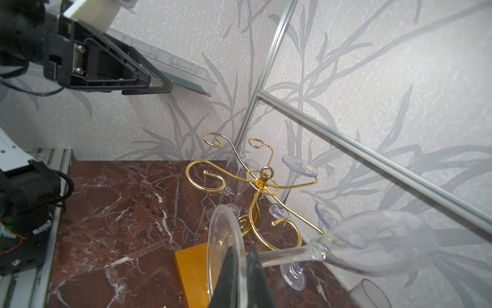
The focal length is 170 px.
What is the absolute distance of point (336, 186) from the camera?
0.640m

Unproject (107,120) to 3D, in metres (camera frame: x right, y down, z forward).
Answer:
(-0.489, -0.122, 0.645)

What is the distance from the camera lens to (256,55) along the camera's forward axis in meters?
0.833

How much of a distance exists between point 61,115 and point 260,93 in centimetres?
79.0

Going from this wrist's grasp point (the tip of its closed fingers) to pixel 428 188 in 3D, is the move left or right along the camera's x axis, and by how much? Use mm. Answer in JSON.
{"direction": "right", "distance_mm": 492}

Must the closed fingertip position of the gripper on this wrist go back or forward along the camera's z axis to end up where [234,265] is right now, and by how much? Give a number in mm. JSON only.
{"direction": "back", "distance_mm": 17}

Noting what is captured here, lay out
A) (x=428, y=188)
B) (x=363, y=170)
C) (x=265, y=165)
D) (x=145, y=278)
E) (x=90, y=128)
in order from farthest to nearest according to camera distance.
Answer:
(x=265, y=165) > (x=90, y=128) > (x=363, y=170) > (x=428, y=188) > (x=145, y=278)

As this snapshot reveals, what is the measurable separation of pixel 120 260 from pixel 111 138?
462mm

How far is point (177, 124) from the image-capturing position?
2.626 ft

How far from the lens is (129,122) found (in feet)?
2.262

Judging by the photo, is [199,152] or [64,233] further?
[199,152]

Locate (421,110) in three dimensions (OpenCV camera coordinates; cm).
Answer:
(50.4, -11.6, 47.7)

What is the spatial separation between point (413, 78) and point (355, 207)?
1.302 feet

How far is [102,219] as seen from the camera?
1.523 feet

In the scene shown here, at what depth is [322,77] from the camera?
0.683 metres

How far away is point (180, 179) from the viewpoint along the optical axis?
27.94 inches

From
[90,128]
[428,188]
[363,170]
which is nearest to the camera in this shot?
[428,188]

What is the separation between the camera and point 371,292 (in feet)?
1.808

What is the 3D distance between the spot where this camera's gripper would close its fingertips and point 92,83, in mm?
231

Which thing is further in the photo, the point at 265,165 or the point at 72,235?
the point at 265,165

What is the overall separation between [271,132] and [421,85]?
52.9 cm

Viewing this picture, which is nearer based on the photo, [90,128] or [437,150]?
[437,150]

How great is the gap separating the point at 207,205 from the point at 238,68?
59.4 cm

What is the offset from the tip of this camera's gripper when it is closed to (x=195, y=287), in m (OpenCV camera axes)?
(-0.099, 0.233, 0.304)

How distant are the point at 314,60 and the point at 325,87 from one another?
0.123m

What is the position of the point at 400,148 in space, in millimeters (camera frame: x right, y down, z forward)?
(474, -19, 510)

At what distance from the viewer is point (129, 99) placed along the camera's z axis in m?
0.647
